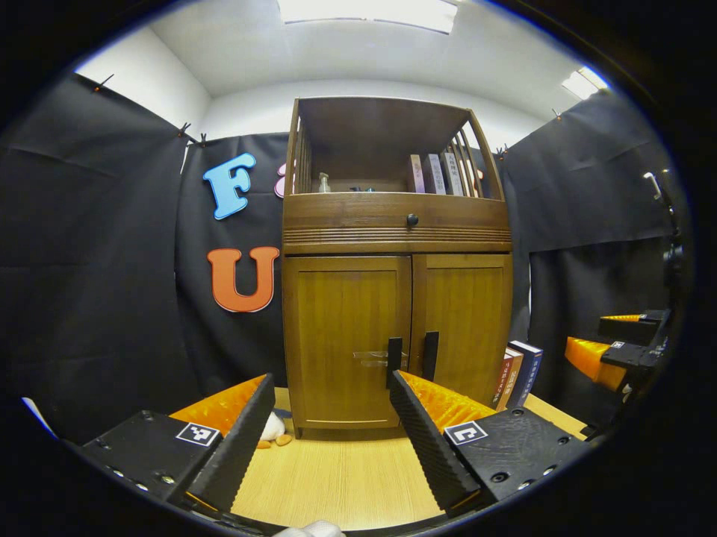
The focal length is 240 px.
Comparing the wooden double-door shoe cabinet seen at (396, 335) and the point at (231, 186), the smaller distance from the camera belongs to the wooden double-door shoe cabinet seen at (396, 335).
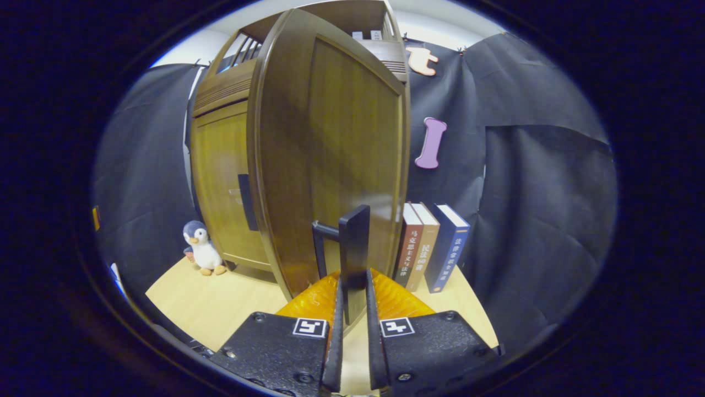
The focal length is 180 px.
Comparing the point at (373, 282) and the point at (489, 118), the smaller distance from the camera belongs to the point at (373, 282).
